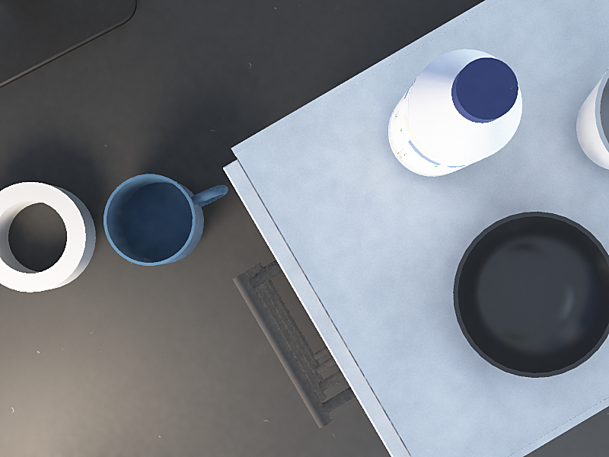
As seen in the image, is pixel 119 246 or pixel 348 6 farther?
pixel 348 6

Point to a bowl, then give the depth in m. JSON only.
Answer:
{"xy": [534, 294], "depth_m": 0.605}

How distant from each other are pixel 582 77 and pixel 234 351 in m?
0.522

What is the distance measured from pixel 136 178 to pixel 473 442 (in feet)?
1.499

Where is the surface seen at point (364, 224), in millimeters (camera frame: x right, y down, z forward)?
(40, -3, 609)

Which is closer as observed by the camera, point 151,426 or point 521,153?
point 521,153

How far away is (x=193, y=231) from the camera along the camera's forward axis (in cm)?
91.3

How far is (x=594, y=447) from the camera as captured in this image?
1000mm

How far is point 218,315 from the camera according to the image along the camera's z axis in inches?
39.26

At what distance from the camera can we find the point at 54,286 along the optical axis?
95.3cm

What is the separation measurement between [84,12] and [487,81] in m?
0.662

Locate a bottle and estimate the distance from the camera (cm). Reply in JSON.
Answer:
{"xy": [455, 113], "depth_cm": 45.9}

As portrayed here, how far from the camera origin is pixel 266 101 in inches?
39.42

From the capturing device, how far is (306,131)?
60.9 centimetres

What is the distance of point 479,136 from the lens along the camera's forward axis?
1.541 ft

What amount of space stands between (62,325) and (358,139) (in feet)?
1.690

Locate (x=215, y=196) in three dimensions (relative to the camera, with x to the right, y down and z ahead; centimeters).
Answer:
(-9.5, -3.4, 97.0)

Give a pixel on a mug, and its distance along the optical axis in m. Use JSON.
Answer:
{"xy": [156, 218], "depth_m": 0.994}

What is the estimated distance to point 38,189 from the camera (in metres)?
0.949

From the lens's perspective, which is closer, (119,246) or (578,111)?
(578,111)
